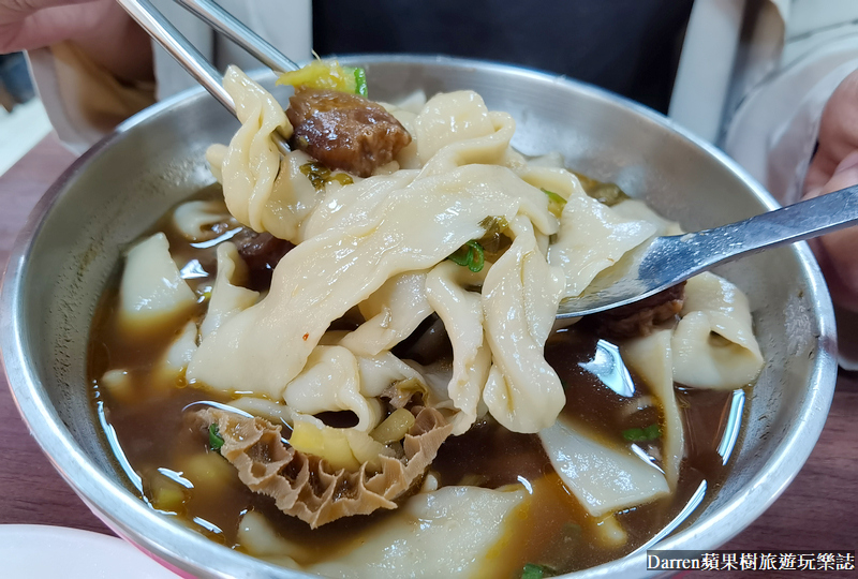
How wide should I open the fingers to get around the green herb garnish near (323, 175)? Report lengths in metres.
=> 0.006 meters wide.
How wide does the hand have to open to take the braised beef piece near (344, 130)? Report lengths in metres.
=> Probably around 0.020 meters.
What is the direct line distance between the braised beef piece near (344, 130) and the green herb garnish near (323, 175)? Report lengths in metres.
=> Roughly 0.013 meters.
